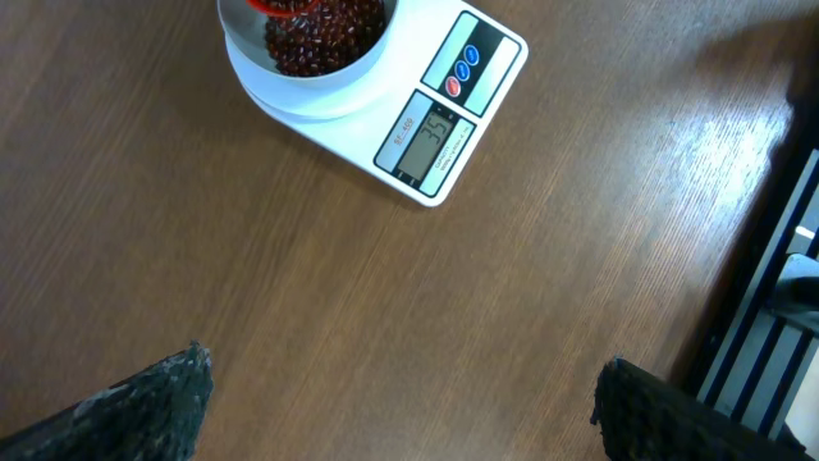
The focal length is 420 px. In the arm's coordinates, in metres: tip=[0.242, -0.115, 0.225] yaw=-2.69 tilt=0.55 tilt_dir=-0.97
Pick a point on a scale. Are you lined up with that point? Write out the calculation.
Scale: pixel (399, 119)
Where the gripper would land: (434, 301)
Gap right in the picture ≈ -0.027 m
Gap up in the picture ≈ 0.140 m
Picture right, in the arm's axes = (cos(yaw), sin(yaw)) = (cos(-2.69), sin(-2.69)) = (-0.900, -0.436)
Picture up, in the arm's axes = (-sin(yaw), cos(yaw)) = (0.436, -0.900)
Move = gap right · picture right + gap up · picture up = -0.027 · (-0.900, -0.436) + 0.140 · (0.436, -0.900) = (0.085, -0.114) m
New position = tip + move = (0.242, -0.115) + (0.085, -0.114) = (0.327, -0.229) m
Distance to move = √(0.085² + (-0.114)²) = 0.142 m
Lined up (within 0.02 m)? 0.142 ≥ 0.02, so no
